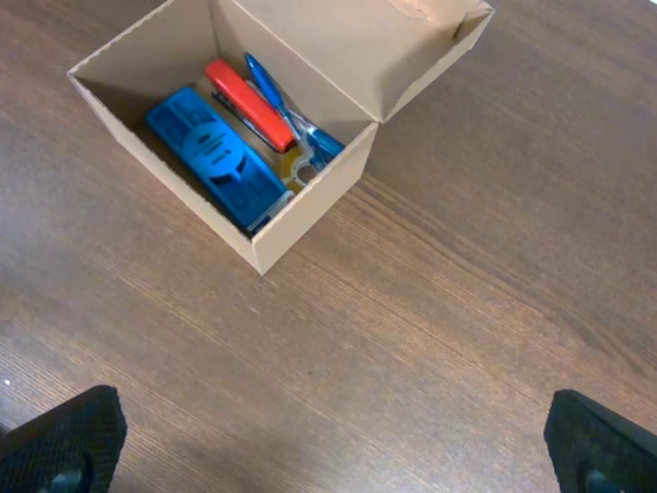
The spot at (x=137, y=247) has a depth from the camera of 15.6in.
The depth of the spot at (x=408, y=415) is 14.8in.
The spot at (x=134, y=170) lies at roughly 16.4in from the camera.
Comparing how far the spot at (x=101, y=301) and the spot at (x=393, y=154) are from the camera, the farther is the spot at (x=393, y=154).
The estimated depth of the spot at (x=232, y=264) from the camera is 15.7in.
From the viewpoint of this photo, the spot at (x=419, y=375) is 15.2in away.
